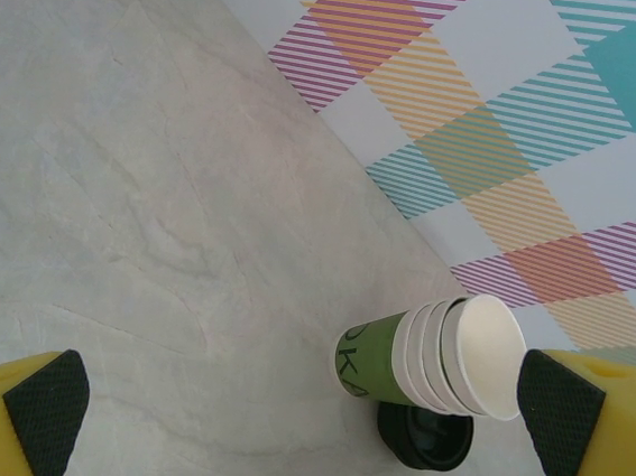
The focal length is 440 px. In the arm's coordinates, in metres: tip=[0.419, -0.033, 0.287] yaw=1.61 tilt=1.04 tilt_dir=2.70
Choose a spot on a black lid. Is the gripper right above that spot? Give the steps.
Black lid: at (432, 441)
Spot straight below the gripper: (48, 396)
Offset right in the picture ≈ 0.336 m
Offset up in the picture ≈ -0.040 m
Picture right, in the arm's axes = (cos(yaw), sin(yaw)) = (cos(1.61), sin(1.61)) = (-0.039, 0.999)
Picture up, in the arm's axes = (-sin(yaw), cos(yaw)) = (-0.999, -0.039)
Move = offset right × picture right + offset up × picture up = 0.336 × (-0.039, 0.999) + (-0.040) × (-0.999, -0.039) = (0.027, 0.337) m
Goal = tip + move = (0.419, -0.033) + (0.027, 0.337) = (0.446, 0.304) m
Distance to move = √(0.027² + 0.337²) = 0.338 m
Lined up (within 0.02 m)? 0.338 ≥ 0.02, so no
